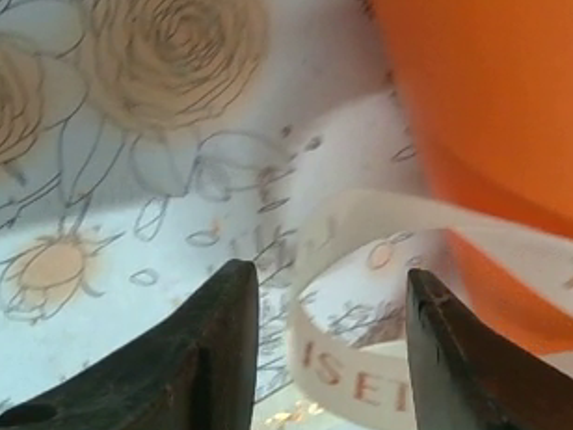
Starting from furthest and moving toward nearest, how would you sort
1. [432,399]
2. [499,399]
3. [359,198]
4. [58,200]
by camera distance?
1. [359,198]
2. [58,200]
3. [432,399]
4. [499,399]

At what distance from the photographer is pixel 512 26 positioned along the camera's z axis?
0.121 metres

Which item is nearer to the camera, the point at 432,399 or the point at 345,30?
the point at 432,399

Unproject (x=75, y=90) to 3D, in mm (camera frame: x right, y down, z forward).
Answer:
(-40, -24, 139)

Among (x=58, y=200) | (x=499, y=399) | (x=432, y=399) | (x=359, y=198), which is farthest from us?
(x=359, y=198)

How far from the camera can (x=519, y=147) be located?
0.139 m

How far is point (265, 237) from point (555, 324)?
0.072 m

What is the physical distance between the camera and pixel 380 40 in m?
0.172

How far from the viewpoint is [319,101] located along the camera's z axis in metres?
0.170

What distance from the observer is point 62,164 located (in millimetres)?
144

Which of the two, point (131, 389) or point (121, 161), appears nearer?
point (131, 389)

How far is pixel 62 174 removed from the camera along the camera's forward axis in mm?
145

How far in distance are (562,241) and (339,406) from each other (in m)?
0.067

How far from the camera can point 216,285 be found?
0.130 metres

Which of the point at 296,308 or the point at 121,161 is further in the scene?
the point at 296,308

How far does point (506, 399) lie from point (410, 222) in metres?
0.087

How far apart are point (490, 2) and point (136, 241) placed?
0.088 meters

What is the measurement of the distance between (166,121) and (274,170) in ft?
0.102

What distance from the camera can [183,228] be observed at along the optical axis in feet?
0.542

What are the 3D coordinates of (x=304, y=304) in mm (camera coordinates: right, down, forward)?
(5, 24, 195)

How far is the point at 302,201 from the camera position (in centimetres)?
18.0

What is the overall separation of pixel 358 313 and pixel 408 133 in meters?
0.054

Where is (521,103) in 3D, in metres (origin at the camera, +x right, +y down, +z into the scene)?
(0.043, -0.021, 0.132)
